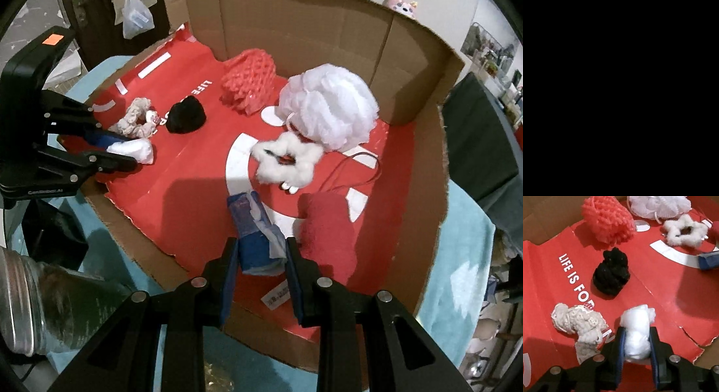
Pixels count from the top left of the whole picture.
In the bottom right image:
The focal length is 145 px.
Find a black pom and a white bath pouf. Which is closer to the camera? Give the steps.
Black pom: pixel (612, 274), depth ≈ 13.1 cm
White bath pouf: pixel (660, 196), depth ≈ 16.4 cm
Compare the depths: 13.1 < 16.4
Closer: black pom
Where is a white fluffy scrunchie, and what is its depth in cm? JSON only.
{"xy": [684, 231], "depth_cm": 18.4}
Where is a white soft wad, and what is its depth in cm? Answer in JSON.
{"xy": [638, 334], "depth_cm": 10.7}
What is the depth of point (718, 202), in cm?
19.2
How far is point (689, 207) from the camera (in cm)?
17.9
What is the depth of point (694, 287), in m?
0.154
